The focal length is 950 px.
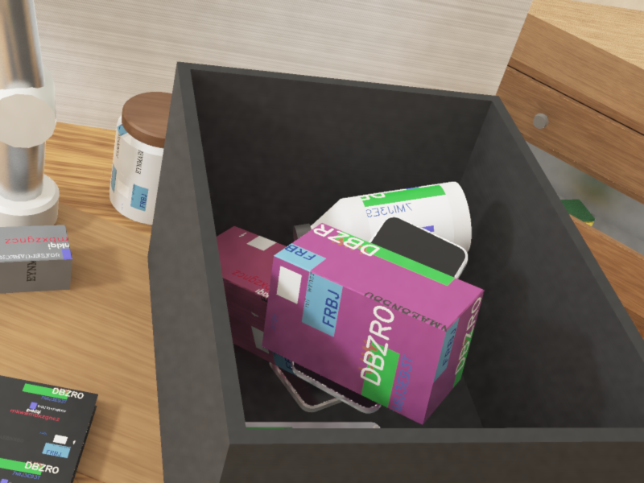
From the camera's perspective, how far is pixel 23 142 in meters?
0.853

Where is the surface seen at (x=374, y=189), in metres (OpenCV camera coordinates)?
(0.051, -0.050, 0.923)

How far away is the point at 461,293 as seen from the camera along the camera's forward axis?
0.640 meters

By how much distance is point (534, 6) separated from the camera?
3.556m

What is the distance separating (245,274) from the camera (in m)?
0.802

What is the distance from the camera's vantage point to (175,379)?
2.345 feet

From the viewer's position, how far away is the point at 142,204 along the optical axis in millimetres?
955

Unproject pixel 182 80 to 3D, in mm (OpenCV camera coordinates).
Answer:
(-115, -132, 784)

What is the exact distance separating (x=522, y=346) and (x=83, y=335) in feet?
1.248

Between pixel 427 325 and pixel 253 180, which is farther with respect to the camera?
pixel 253 180

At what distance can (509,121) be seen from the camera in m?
0.856

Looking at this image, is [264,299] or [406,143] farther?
[406,143]

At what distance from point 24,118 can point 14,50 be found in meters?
0.063

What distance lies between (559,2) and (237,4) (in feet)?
9.059

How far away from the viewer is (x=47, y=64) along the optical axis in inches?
46.62

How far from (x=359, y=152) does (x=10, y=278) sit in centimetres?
33.6

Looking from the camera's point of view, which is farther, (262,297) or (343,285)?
(262,297)

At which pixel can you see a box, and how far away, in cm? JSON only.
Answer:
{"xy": [370, 319], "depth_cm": 62.7}
